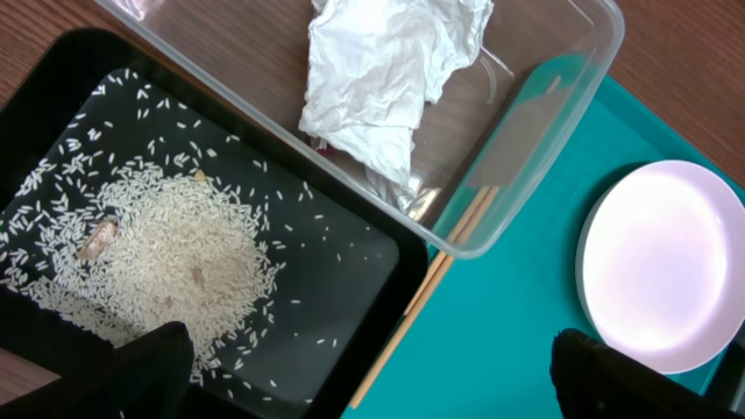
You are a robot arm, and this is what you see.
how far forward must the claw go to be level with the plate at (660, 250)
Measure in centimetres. 22.1 centimeters
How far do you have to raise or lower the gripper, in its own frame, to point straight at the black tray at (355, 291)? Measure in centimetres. 11.2 centimeters down
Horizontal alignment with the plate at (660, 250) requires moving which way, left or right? right
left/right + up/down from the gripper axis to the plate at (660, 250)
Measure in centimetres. 26.1 centimeters right, 11.2 centimeters down
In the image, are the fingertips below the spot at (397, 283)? yes
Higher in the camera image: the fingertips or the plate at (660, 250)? the plate at (660, 250)
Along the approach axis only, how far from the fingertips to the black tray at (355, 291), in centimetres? 16.3 centimeters
